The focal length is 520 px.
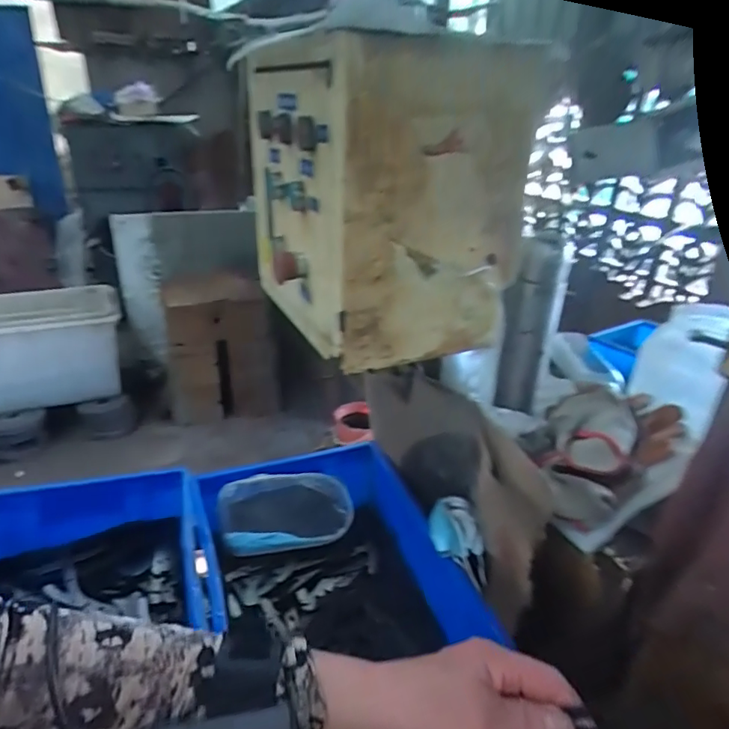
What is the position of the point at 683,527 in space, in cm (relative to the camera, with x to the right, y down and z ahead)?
(28.2, 14.4, 46.2)

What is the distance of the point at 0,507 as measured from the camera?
0.724m

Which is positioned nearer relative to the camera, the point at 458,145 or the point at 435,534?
the point at 458,145

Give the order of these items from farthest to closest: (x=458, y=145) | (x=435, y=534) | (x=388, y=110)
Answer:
(x=435, y=534)
(x=458, y=145)
(x=388, y=110)

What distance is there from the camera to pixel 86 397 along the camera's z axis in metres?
2.130

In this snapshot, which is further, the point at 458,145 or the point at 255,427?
the point at 255,427

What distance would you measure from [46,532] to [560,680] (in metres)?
0.738

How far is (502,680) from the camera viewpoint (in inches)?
12.11

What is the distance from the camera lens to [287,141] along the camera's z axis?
54.6cm

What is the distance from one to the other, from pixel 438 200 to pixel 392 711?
0.409 metres

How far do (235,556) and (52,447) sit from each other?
1.647 meters

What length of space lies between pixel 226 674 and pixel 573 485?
0.386 metres

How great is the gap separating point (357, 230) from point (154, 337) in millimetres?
2013

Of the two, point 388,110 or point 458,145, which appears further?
point 458,145

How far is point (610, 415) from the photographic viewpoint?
1.916ft

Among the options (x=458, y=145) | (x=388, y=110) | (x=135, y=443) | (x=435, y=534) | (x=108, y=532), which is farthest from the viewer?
(x=135, y=443)

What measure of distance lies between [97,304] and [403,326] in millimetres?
1918

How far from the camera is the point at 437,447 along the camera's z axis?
2.350 ft

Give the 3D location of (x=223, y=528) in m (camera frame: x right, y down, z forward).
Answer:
(-0.210, 0.243, 0.778)

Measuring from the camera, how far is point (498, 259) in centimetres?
55.1

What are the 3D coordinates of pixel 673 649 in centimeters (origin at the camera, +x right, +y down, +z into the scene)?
(25.0, 23.0, 42.3)

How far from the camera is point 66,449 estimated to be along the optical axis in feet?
6.735

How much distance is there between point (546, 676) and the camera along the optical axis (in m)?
0.316
